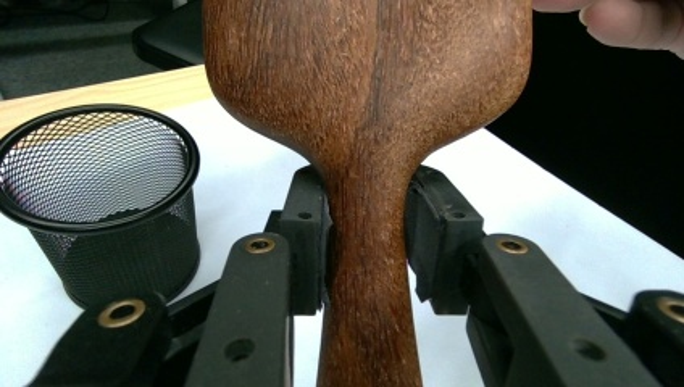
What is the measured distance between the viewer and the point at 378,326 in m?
0.08

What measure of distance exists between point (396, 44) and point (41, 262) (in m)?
0.26

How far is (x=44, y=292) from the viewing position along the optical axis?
215 mm

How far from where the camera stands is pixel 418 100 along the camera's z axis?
0.303 feet

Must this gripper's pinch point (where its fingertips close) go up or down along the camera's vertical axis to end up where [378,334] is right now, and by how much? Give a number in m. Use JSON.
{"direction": "down", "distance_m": 0.031}

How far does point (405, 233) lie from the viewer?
9.7cm

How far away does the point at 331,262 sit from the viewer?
88mm

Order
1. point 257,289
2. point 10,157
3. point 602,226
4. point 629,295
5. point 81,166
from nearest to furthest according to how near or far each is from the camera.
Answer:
point 257,289 < point 10,157 < point 81,166 < point 629,295 < point 602,226

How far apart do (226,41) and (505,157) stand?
17.05 inches

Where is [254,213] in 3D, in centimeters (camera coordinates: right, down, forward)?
(-7.4, 1.7, 29.4)

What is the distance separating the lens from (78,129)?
0.19 metres

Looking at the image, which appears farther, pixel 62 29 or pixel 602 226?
pixel 62 29

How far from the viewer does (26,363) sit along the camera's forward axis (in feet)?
0.62

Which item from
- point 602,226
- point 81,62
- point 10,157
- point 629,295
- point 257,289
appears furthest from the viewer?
point 81,62

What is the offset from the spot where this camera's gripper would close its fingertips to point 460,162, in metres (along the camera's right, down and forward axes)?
(0.132, -0.040, 0.308)

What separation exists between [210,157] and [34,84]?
1.36 metres

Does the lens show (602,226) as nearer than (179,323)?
No

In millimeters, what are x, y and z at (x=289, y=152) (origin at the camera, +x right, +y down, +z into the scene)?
(-53, -42, 356)

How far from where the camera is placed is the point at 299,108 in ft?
0.31

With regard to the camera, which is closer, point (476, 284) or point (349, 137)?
point (476, 284)

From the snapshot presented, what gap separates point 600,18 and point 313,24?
110mm

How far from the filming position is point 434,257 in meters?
0.08

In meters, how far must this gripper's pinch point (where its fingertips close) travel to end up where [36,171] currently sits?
0.18

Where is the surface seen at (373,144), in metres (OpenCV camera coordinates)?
(0.008, -0.013, 0.094)

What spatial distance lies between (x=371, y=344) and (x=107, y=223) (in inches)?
5.17

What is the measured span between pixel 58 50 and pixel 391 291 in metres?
1.82

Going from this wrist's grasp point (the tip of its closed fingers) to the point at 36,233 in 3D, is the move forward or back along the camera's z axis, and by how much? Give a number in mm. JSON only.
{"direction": "forward", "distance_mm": 51}
